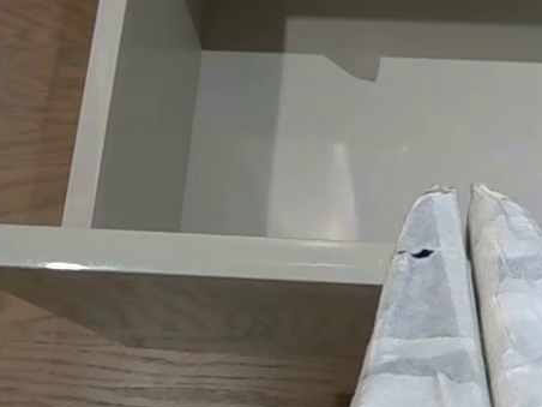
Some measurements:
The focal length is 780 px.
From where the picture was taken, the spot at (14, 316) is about 984 millimeters away.
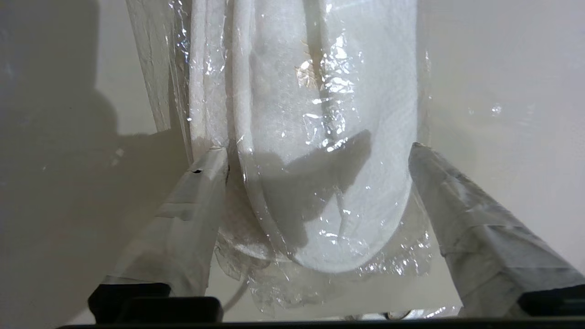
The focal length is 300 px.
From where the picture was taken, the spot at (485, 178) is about 286 millimeters away.
